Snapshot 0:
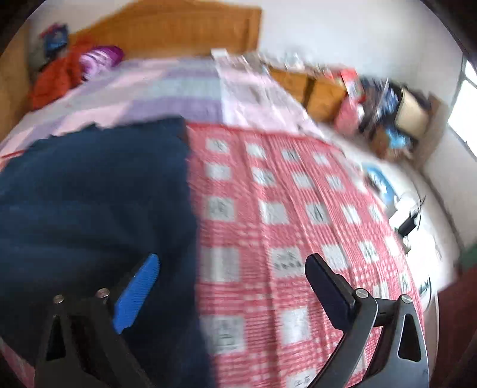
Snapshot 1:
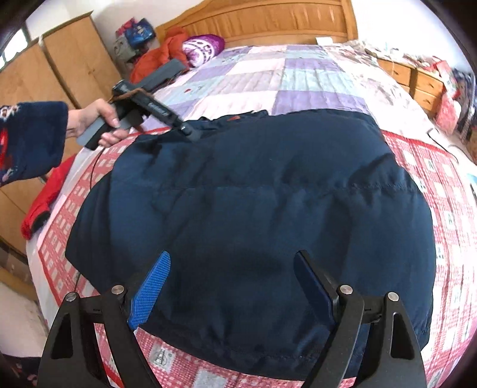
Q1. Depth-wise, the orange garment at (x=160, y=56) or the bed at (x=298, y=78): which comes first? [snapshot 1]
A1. Should be the bed.

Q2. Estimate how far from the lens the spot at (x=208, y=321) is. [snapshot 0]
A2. I'd estimate 15.8 centimeters.

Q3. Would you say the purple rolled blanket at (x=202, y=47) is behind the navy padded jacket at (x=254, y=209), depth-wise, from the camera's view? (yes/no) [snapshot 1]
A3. yes

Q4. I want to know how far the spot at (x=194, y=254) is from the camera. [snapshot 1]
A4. It's 17.0 centimeters away.

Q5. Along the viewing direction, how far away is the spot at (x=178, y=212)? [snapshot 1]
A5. Looks like 20.4 centimeters.

